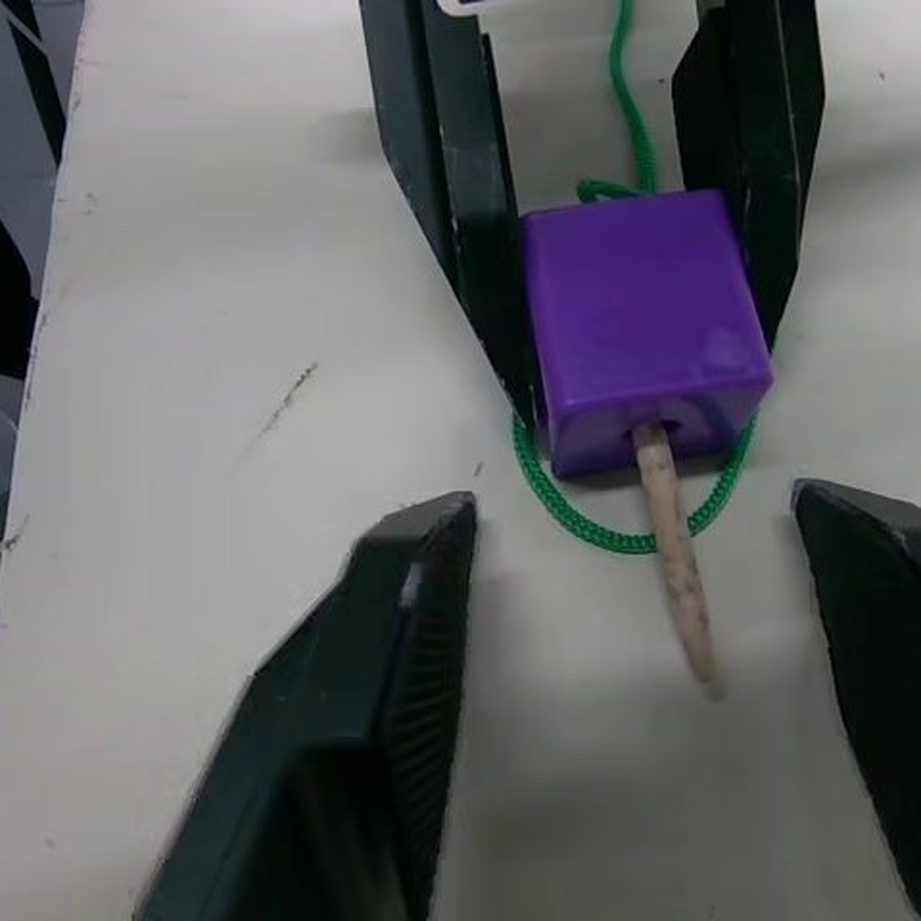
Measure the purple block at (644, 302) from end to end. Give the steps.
Actual size ≈ 3.0 cm
Opposite edges: (630, 200), (662, 421)
Size in the image = √((662 - 630)² + (421 - 200)²) = 223 px
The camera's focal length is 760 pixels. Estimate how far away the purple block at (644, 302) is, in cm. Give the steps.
Distance = focal length · actual size / size in the image = 760 · 3.0 / 223 = 10.2 cm
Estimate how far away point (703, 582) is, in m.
0.10
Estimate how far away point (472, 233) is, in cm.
9.5
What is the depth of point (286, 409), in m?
0.12
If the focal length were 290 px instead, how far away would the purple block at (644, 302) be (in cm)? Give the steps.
Distance = focal length · actual size / size in the image = 290 · 3.0 / 223 = 3.9 cm
